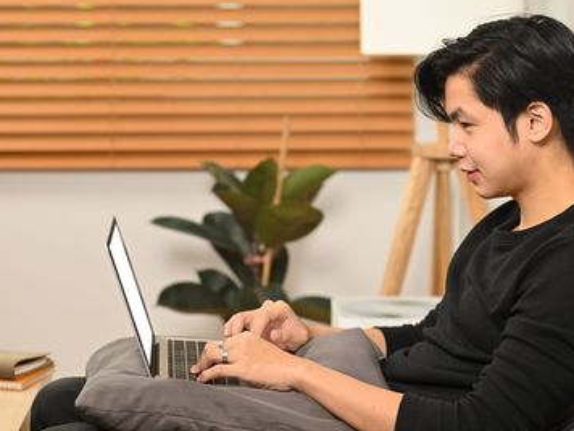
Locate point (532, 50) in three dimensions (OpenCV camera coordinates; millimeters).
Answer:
(355, -238, 2017)

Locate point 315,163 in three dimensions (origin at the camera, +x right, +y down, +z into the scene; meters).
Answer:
(0.09, -0.16, 4.23)

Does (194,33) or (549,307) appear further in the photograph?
(194,33)

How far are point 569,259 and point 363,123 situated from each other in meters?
2.43

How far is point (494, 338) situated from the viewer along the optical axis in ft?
6.58

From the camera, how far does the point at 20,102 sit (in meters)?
4.21

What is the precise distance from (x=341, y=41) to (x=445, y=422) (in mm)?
2501

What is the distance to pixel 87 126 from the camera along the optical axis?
4211 millimetres

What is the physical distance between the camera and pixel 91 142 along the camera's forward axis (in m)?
4.22

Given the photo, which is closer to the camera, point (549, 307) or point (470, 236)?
point (549, 307)

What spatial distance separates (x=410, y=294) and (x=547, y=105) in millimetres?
2313

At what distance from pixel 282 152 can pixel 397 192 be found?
48 cm

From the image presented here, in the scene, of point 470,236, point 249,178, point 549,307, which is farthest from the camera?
point 249,178

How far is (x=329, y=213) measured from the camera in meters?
4.29

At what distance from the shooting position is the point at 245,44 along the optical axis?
4.22 meters

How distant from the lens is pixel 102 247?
4264 mm

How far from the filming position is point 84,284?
14.0 ft

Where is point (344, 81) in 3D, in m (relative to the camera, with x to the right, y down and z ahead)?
(0.17, -0.41, 4.24)

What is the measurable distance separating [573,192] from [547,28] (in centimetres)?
24

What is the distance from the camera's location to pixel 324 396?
1922 millimetres

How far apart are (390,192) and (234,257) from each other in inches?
22.1

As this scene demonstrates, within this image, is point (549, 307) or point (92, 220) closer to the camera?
point (549, 307)

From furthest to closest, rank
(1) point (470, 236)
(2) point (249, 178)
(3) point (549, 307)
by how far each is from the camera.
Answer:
(2) point (249, 178)
(1) point (470, 236)
(3) point (549, 307)
